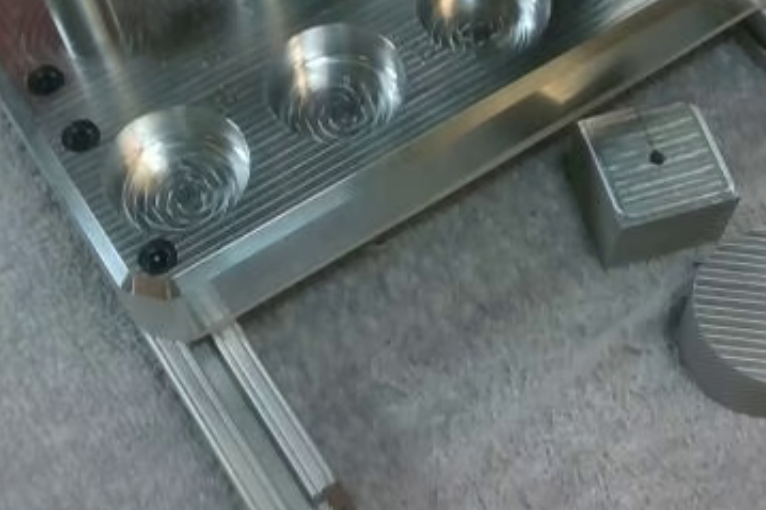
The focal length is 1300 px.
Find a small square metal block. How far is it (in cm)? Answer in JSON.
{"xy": [653, 186], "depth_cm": 39.3}
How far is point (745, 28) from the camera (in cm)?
44.6
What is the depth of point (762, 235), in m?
0.386
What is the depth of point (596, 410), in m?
0.388
